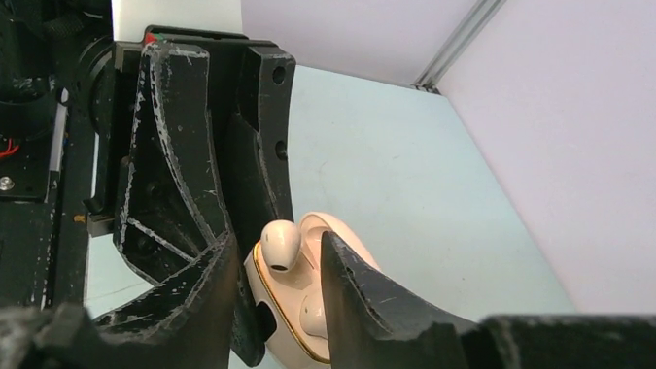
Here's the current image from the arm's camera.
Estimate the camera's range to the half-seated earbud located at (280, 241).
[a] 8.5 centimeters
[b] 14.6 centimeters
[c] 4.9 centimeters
[b] 14.6 centimeters
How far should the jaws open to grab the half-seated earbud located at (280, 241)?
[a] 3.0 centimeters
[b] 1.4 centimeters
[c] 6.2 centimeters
[b] 1.4 centimeters
